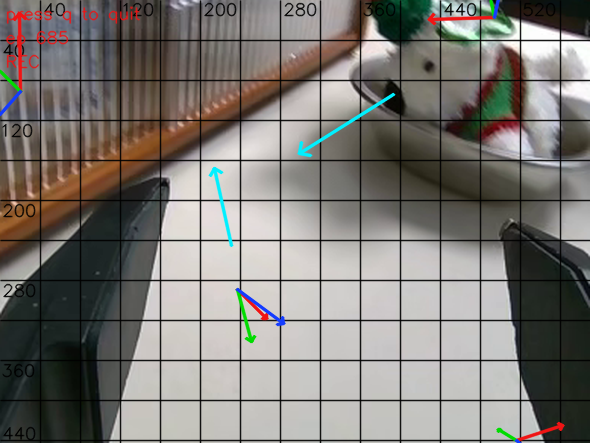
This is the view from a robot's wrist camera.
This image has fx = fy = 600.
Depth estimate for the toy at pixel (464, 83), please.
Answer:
320 millimeters
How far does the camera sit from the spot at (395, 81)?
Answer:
331 millimeters
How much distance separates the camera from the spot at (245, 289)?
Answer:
263 millimeters
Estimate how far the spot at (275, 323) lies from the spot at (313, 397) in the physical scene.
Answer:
37 millimeters
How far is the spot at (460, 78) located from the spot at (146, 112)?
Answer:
166 millimeters
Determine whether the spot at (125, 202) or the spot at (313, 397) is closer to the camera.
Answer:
the spot at (125, 202)
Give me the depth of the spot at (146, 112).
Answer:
296 millimeters
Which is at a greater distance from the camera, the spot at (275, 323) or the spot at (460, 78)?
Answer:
the spot at (460, 78)
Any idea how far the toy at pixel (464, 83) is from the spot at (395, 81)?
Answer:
38 millimeters
